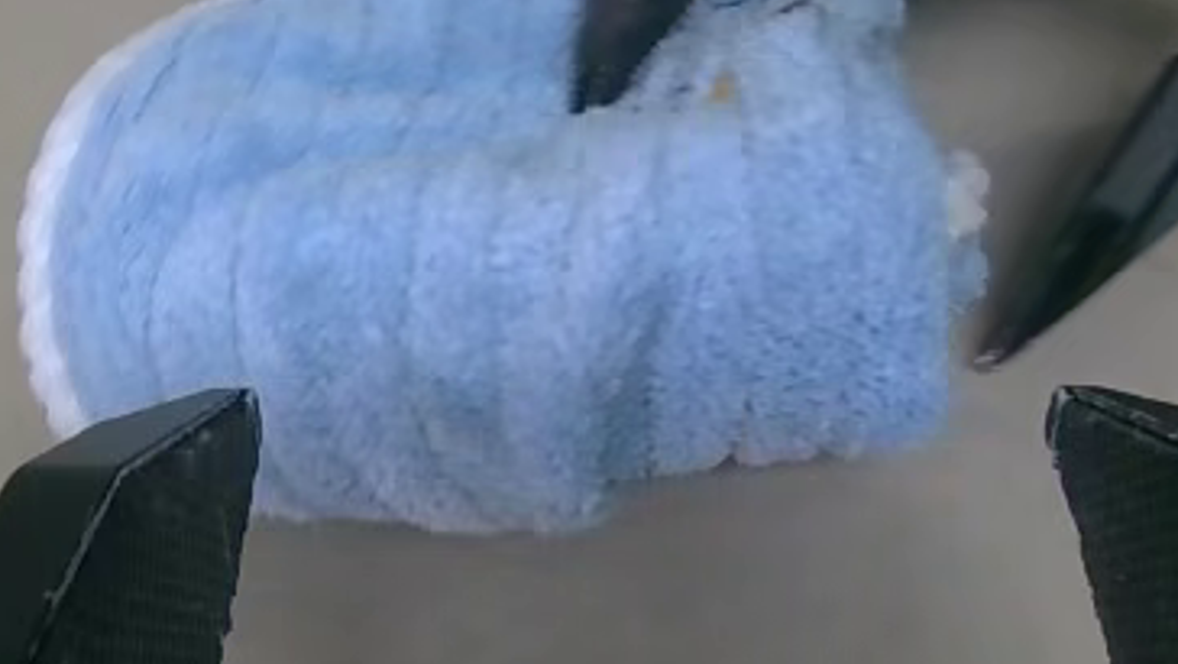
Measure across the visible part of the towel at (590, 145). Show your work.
Real size ≈ 12.6 cm
Opposite edges: (20, 237), (905, 95)
Size in the image = √((905 − 20)² + (237 − 95)²) = 896 px
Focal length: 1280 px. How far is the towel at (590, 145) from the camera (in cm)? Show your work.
Distance = focal length × real size ÷ size in the image = 1280 × 12.6 ÷ 896 = 18.0 cm
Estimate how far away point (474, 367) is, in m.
0.157
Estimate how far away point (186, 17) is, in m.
0.206
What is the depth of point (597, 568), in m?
0.180
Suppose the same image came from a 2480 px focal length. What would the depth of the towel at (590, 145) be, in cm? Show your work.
Distance = focal length × real size ÷ size in the image = 2480 × 12.6 ÷ 896 = 34.9 cm
